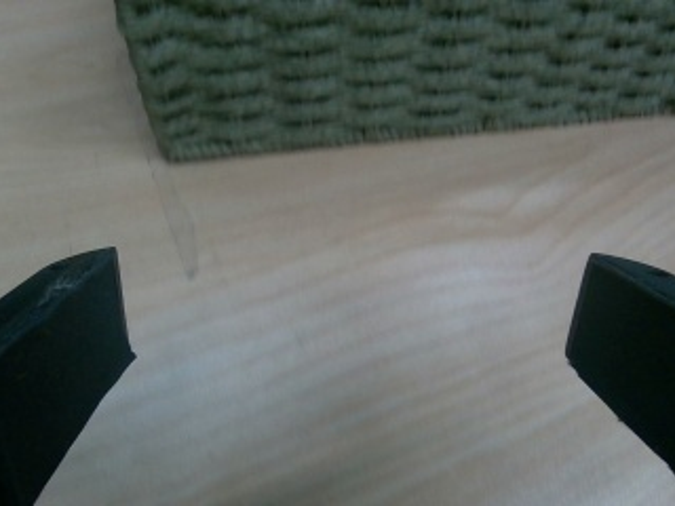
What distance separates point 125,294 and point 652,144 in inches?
9.22

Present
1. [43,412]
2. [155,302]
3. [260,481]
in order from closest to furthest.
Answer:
1. [43,412]
2. [260,481]
3. [155,302]

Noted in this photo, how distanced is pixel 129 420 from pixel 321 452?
5.8 centimetres

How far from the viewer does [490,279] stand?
0.557 ft

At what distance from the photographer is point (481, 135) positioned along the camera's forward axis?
213 millimetres

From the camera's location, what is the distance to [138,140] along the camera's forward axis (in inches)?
7.81

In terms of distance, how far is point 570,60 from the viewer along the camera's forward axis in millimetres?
194

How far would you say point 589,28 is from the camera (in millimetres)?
185

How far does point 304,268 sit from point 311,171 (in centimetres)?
4.9

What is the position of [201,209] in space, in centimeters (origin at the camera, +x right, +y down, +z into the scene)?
(-5.4, -1.7, 17.9)

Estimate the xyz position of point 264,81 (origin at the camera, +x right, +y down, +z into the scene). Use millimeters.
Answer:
(-28, -65, 171)

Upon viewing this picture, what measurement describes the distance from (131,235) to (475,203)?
13.7cm

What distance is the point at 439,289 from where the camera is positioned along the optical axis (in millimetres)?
166

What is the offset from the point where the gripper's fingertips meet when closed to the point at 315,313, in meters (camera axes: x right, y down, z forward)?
(-0.009, 0.013, 0.043)

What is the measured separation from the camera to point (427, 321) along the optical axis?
0.158m

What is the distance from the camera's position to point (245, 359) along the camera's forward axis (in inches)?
5.76

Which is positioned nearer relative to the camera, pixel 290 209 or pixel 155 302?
pixel 155 302

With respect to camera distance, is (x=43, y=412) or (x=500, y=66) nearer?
(x=43, y=412)

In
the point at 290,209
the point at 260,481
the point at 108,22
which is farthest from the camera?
the point at 108,22

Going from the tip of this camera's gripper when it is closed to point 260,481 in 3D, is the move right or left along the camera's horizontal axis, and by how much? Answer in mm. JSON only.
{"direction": "left", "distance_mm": 23}

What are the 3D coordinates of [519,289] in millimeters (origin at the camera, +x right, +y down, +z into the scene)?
(65, 13, 168)

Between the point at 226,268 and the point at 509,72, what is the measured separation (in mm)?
139

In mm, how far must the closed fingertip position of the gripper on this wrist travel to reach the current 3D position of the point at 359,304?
48

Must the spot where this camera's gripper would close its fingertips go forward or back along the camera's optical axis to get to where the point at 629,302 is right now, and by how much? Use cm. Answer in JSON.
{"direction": "back", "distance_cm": 3.2}

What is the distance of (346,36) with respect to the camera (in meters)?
0.166

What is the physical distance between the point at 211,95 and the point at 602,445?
0.572 ft

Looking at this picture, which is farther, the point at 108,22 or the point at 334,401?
the point at 108,22
